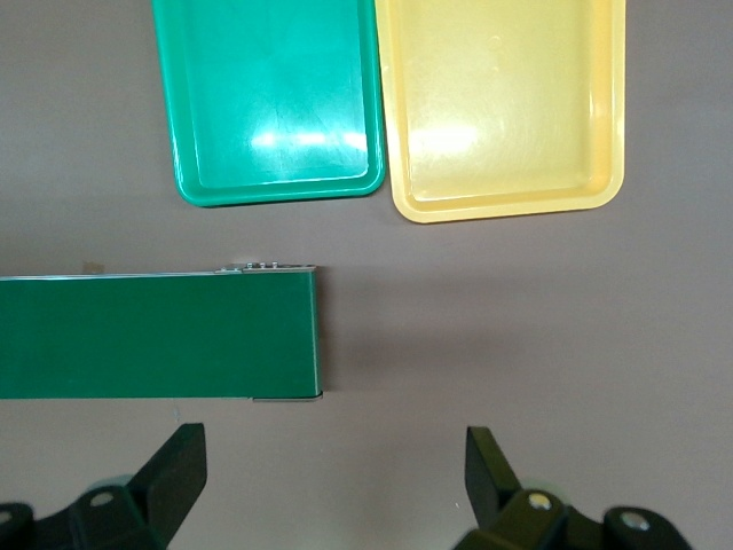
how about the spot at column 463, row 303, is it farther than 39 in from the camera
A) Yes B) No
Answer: B
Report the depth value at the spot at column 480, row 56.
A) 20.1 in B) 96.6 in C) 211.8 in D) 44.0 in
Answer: A
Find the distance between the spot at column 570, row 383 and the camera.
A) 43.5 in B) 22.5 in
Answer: B
